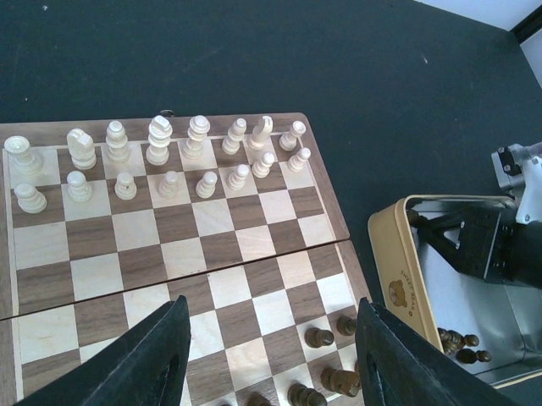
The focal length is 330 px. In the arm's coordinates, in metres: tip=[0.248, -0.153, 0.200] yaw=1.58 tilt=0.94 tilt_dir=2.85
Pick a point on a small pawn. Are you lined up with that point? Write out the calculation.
Small pawn: at (32, 202)
Spot straight below the gripper: (185, 341)
Gap right in the image ≈ -0.115 m
Gap up in the image ≈ 0.084 m
Image right, in the arm's axes = (cos(yaw), sin(yaw)) = (cos(1.58), sin(1.58)) = (-0.009, 1.000)
Image up, in the arm's axes = (-sin(yaw), cos(yaw)) = (-1.000, -0.009)
Move = gap right · image right + gap up · image up = -0.115 · (-0.009, 1.000) + 0.084 · (-1.000, -0.009) = (-0.083, -0.116) m
Target = tip + move = (0.248, -0.153) + (-0.083, -0.116) = (0.165, -0.269) m
Distance to move = √((-0.083)² + (-0.116)²) = 0.143 m
Lined up (within 0.02 m)? 0.143 ≥ 0.02, so no
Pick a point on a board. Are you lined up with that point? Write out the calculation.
Board: at (72, 253)
Spot straight below the gripper: (185, 341)
Gap right in the image ≈ -0.085 m
Gap up in the image ≈ 0.055 m
Image right, in the arm's axes = (cos(yaw), sin(yaw)) = (cos(1.58), sin(1.58)) = (-0.009, 1.000)
Image up, in the arm's axes = (-sin(yaw), cos(yaw)) = (-1.000, -0.009)
Move = gap right · image right + gap up · image up = -0.085 · (-0.009, 1.000) + 0.055 · (-1.000, -0.009) = (-0.054, -0.085) m
Target = tip + move = (0.248, -0.153) + (-0.054, -0.085) = (0.194, -0.238) m
Distance to move = √((-0.054)² + (-0.085)²) = 0.101 m
Lined up (within 0.02 m)? 0.101 ≥ 0.02, so no
